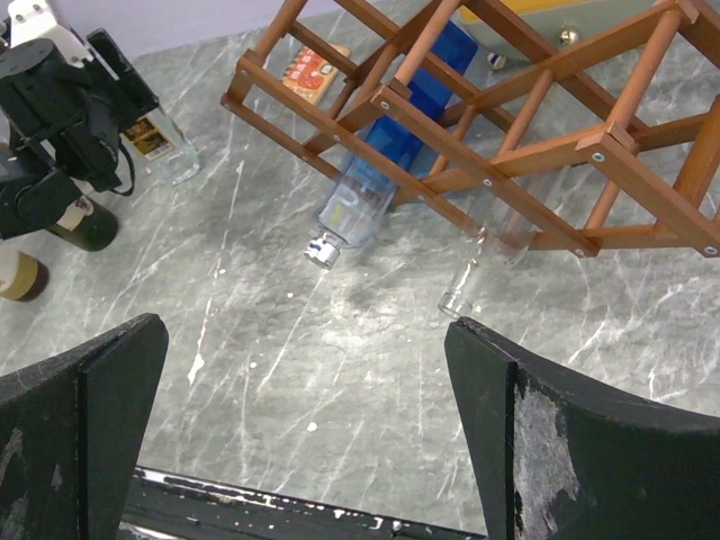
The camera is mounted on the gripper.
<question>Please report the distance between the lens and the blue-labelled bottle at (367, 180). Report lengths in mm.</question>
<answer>around 516 millimeters</answer>
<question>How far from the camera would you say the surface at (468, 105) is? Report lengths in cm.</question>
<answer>around 51.3 centimeters</answer>
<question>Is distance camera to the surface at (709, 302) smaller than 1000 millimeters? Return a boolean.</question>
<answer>true</answer>
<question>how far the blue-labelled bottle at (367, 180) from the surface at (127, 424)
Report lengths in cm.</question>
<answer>around 42.5 centimeters</answer>
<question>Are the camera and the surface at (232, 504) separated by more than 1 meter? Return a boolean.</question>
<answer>false</answer>
